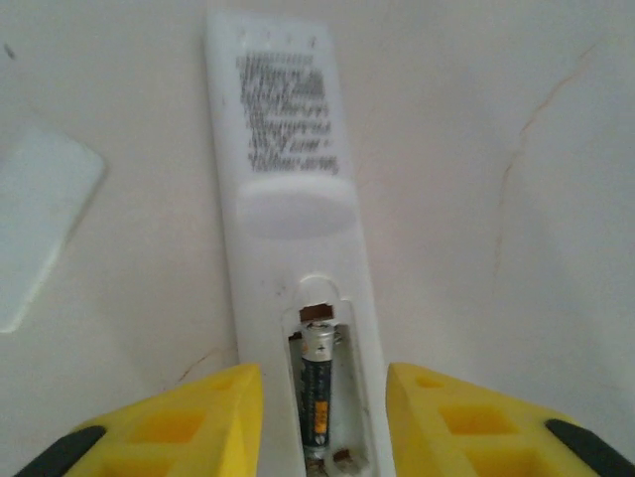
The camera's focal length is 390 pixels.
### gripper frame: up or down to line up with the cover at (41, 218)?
Shift up.

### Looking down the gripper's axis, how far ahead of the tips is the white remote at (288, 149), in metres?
Roughly 0.063 metres ahead of the tips.

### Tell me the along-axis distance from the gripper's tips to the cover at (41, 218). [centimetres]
It's 4.1 centimetres.

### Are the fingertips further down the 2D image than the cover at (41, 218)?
Yes.

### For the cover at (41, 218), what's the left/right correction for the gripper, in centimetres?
8.8 centimetres left, more or less.

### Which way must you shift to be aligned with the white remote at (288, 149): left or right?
Left, as far as I can tell.

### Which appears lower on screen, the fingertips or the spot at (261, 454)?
In the frame, the spot at (261, 454) appears lower than the fingertips.

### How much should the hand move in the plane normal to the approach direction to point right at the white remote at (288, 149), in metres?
Move 0.012 metres left and 0.042 metres up.

